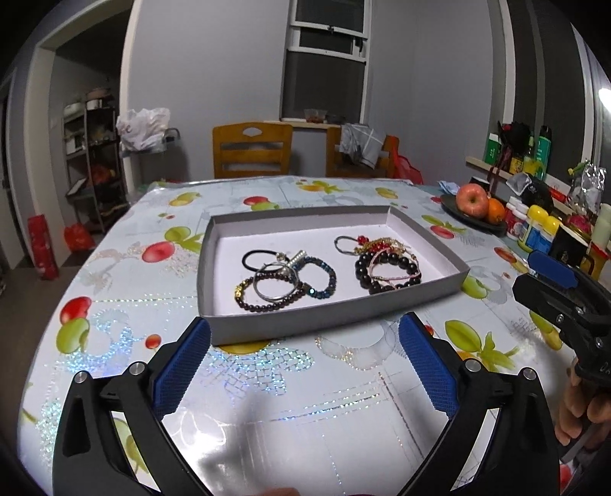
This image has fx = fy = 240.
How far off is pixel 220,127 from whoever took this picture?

It's about 1031 millimetres away.

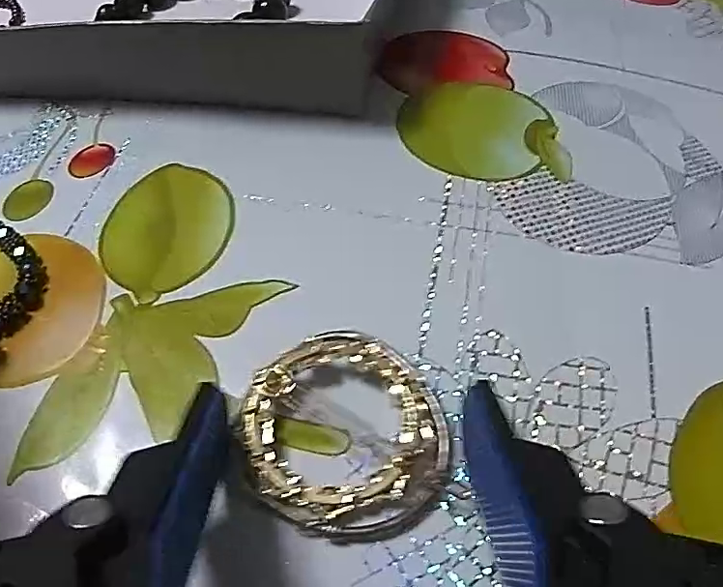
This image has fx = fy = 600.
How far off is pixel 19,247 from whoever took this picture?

It's about 161 millimetres away.

